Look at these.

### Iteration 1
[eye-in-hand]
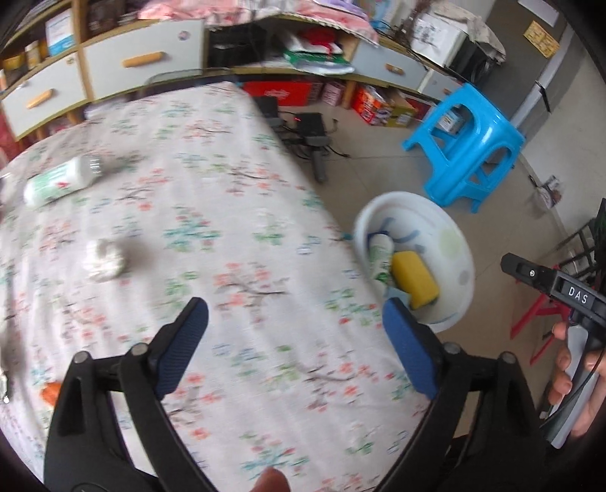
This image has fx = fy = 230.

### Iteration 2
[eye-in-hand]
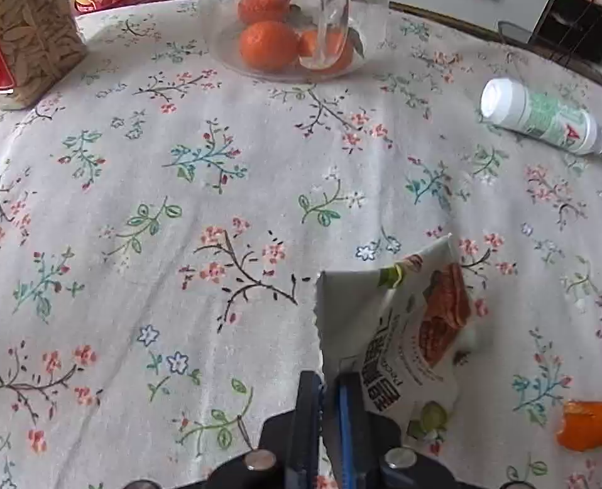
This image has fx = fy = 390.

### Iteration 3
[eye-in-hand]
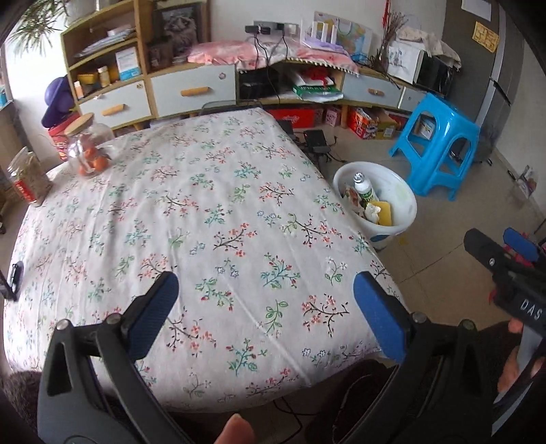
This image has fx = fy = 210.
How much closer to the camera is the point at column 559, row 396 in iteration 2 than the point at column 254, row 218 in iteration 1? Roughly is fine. 6 cm
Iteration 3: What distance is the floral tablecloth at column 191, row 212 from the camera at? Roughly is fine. 31 cm
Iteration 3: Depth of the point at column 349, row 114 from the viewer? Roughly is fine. 113 cm
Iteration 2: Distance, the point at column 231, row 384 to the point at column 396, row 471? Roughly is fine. 9 cm
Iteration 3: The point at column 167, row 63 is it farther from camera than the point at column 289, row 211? yep
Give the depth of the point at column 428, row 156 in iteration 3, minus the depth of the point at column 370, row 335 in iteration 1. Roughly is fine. 56 cm
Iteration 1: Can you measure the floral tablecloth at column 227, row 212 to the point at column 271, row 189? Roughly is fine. 5 cm
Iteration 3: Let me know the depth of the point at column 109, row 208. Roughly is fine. 30 cm
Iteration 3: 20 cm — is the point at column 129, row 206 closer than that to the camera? nope
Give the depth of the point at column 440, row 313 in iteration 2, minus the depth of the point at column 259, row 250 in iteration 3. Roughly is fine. -13 cm
